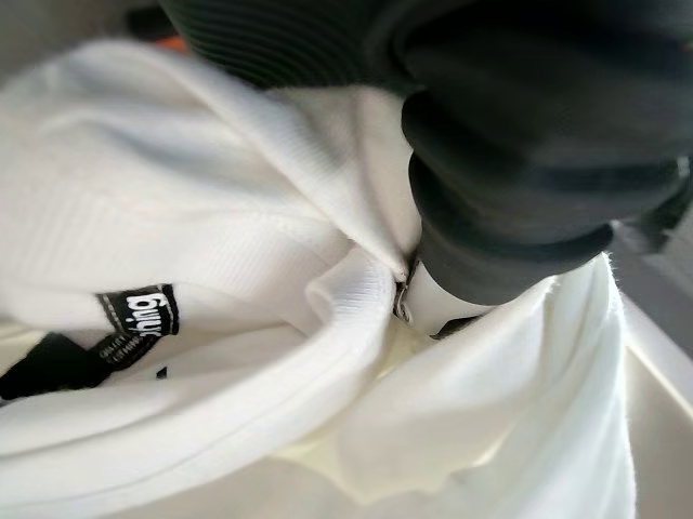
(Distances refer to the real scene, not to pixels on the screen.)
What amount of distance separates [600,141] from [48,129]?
0.365 feet

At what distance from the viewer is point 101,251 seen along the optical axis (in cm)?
9.1

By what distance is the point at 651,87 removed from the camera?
0.037m

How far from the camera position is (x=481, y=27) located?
0.040 metres

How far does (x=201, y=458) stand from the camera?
0.087 meters

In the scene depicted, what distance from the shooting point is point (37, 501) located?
83mm

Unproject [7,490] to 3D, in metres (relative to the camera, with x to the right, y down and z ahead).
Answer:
(-0.084, 0.051, 0.081)

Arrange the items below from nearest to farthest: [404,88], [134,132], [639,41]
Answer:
[639,41] < [404,88] < [134,132]

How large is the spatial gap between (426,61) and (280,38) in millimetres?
31

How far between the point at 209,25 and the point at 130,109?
0.105 ft

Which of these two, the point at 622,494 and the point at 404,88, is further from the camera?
the point at 622,494

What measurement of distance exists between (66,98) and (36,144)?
1.3 cm

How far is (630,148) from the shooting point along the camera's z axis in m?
0.044

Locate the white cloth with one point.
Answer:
[217,270]

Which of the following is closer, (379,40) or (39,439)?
(379,40)

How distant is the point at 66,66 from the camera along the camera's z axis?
7.7 cm

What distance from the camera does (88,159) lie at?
82 mm

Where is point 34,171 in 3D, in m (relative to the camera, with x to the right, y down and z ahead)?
(-0.076, -0.026, 0.081)
